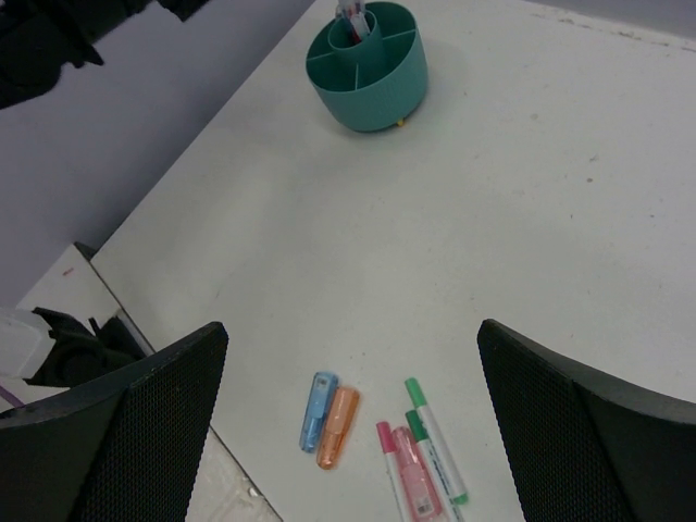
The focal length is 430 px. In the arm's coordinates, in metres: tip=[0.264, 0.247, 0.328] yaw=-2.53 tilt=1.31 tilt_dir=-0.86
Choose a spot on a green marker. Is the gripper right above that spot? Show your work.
Green marker: at (458, 489)
Spot straight below the gripper: (469, 406)
Error right in the image ≈ -0.017 m
Error up in the image ≈ -0.073 m
Image right, in the arm's axes = (cos(yaw), sin(yaw)) = (cos(-2.53), sin(-2.53)) = (-0.819, -0.574)
Image up, in the arm's axes = (-sin(yaw), cos(yaw)) = (0.574, -0.819)
Move = error right × image right + error up × image up = -0.017 × (-0.819, -0.574) + (-0.073) × (0.574, -0.819) = (-0.028, 0.070) m
New position = tip + move = (0.264, 0.247) + (-0.028, 0.070) = (0.236, 0.317) m
Distance to move = √((-0.028)² + 0.070²) = 0.075 m
Lined up (within 0.02 m)? 0.075 ≥ 0.02, so no
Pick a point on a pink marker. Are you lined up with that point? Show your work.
Pink marker: at (421, 494)
Spot straight below the gripper: (469, 406)
Error right in the image ≈ -0.052 m
Error up in the image ≈ -0.078 m
Image right, in the arm's axes = (cos(yaw), sin(yaw)) = (cos(-2.53), sin(-2.53)) = (-0.819, -0.574)
Image up, in the arm's axes = (-sin(yaw), cos(yaw)) = (0.574, -0.819)
Move = error right × image right + error up × image up = -0.052 × (-0.819, -0.574) + (-0.078) × (0.574, -0.819) = (-0.002, 0.094) m
New position = tip + move = (0.264, 0.247) + (-0.002, 0.094) = (0.262, 0.341) m
Distance to move = √((-0.002)² + 0.094²) = 0.094 m
Lined up (within 0.02 m)? 0.094 ≥ 0.02, so no
